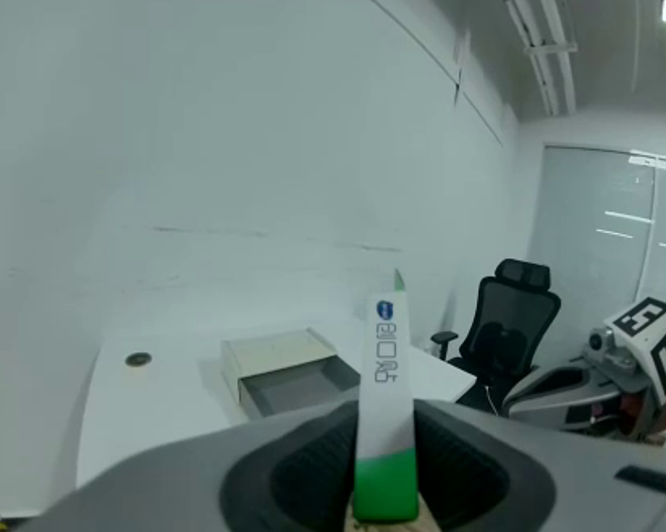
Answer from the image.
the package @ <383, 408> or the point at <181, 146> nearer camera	The package @ <383, 408>.
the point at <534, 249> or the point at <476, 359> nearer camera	The point at <476, 359>.
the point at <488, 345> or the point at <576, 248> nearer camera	The point at <488, 345>.
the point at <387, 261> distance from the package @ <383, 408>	38.8 inches.
